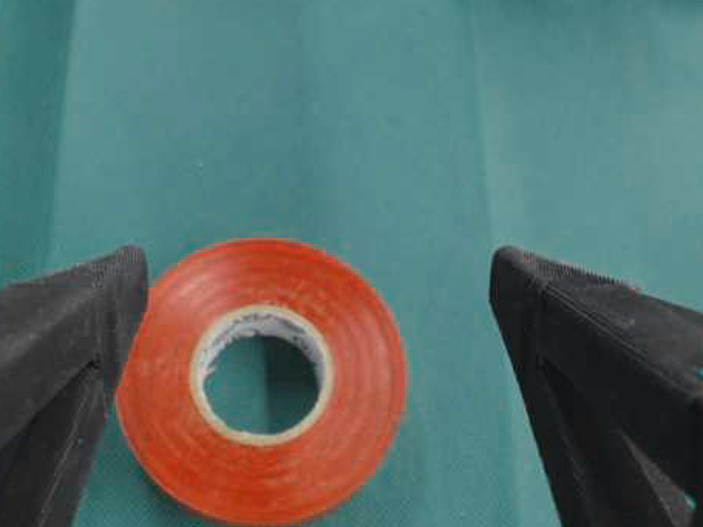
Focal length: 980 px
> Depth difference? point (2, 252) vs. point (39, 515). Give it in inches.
5.6 inches
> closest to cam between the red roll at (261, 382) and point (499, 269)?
point (499, 269)
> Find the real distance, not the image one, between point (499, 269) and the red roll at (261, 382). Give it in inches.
4.6 inches
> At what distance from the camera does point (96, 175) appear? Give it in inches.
11.0 inches
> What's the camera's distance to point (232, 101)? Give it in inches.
11.6 inches
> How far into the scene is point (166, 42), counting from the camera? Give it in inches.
11.8 inches
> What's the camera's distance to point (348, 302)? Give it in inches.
9.9 inches
